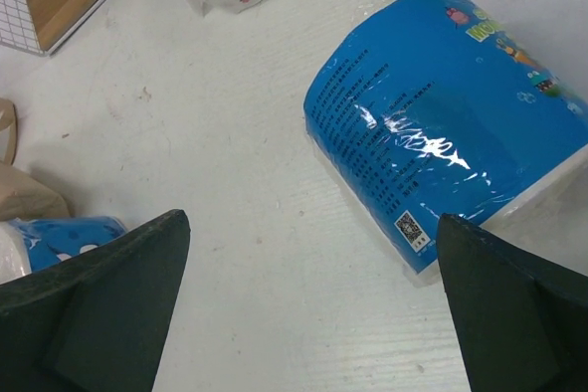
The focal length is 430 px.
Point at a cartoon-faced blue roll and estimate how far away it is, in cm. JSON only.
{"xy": [454, 131], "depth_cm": 16.8}
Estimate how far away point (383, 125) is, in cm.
18.2
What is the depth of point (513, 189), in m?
0.157
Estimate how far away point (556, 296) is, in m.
0.076
